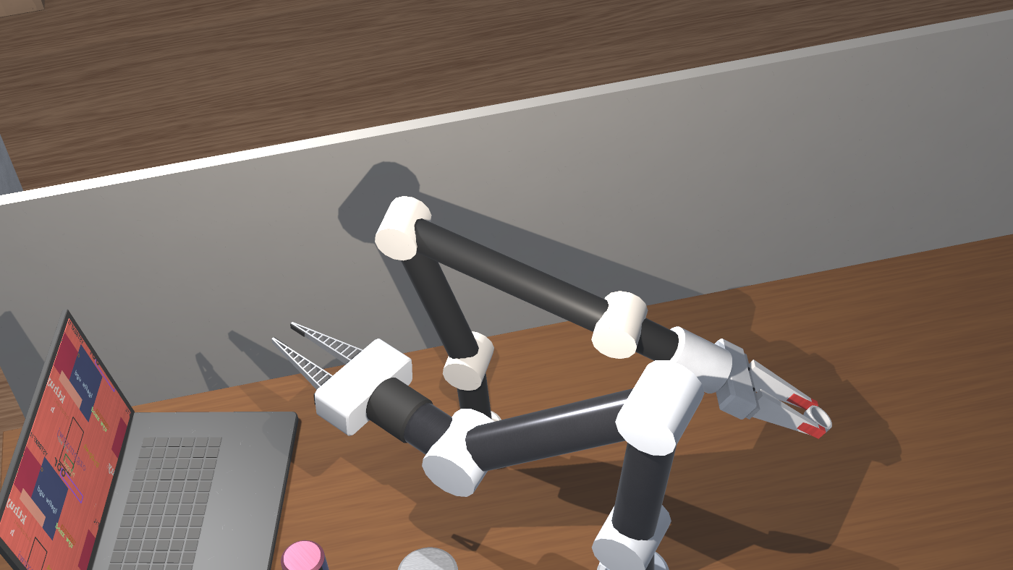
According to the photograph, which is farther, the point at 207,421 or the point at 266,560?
the point at 207,421

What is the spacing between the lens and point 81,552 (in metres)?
1.99

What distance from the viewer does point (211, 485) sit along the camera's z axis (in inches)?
82.29

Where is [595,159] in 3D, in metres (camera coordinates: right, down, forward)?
(0.128, -0.182, 2.235)

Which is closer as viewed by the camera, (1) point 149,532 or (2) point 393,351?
(2) point 393,351

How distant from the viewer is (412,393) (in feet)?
6.00

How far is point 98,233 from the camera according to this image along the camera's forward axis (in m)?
2.15

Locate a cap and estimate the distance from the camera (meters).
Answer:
(818, 417), 1.901 meters

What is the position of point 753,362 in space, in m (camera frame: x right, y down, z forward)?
(0.297, 0.092, 1.852)

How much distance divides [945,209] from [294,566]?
1219 mm

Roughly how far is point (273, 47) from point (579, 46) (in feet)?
2.49

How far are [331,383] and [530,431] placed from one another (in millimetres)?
271

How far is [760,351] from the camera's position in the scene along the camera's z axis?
2.20m

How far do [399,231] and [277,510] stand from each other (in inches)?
18.57

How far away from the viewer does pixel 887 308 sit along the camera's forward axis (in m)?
2.23

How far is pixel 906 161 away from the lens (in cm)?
236.1

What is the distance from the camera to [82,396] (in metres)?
2.05

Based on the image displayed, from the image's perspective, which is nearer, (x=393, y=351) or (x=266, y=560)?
(x=393, y=351)
